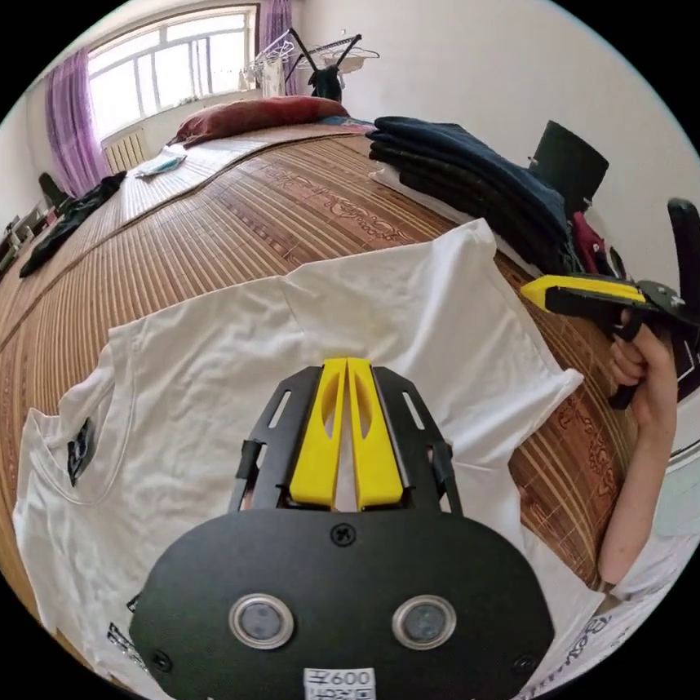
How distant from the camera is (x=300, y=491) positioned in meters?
0.061

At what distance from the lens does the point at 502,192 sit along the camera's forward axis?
0.868 feet

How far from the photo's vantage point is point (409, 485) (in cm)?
6.3

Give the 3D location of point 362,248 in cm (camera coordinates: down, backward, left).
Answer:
(-13.4, -28.9, -1.7)

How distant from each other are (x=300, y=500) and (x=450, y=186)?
443 mm

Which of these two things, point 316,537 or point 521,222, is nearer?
point 316,537

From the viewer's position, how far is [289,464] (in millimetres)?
68

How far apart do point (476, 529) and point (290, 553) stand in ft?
0.157

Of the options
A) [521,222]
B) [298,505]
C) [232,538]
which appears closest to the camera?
[232,538]

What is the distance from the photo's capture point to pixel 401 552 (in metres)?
0.040

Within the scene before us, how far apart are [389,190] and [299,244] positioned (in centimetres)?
23.3

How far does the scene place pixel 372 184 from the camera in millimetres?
380

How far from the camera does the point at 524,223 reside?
10.71 inches

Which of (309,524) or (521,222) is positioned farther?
(521,222)

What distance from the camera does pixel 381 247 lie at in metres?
0.296

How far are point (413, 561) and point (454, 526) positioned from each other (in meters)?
0.015

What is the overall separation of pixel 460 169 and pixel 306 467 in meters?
0.430

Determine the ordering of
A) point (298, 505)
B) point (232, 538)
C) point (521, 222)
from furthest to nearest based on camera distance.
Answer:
point (521, 222), point (298, 505), point (232, 538)

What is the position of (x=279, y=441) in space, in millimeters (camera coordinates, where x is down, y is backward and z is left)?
(33, -76, 25)

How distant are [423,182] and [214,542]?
0.479 meters

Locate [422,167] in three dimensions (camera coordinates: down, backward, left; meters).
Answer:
(-0.314, -0.316, -0.126)

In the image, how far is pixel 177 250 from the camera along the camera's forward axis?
281mm
